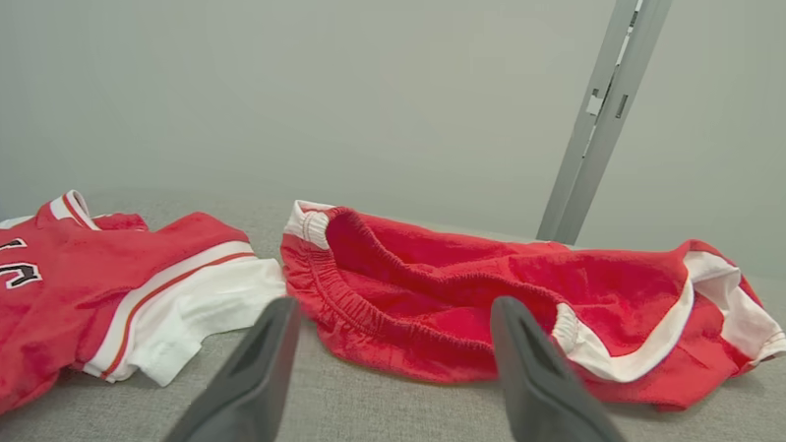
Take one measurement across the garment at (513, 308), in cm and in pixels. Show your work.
Real size ≈ 33.8 cm
Endpoints: (289, 287), (785, 335)
Size in pixels = sqrt((785 - 289)^2 + (335 - 287)^2) = 498 px
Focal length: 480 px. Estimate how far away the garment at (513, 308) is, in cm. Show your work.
Distance from the camera = focal length * real size / size in pixels = 480 * 33.8 / 498 = 32.6 cm
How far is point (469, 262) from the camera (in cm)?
38.0
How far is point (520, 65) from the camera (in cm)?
71.2
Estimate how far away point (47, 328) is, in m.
0.231
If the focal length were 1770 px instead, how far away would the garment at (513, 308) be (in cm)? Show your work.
Distance from the camera = focal length * real size / size in pixels = 1770 * 33.8 / 498 = 120.1 cm
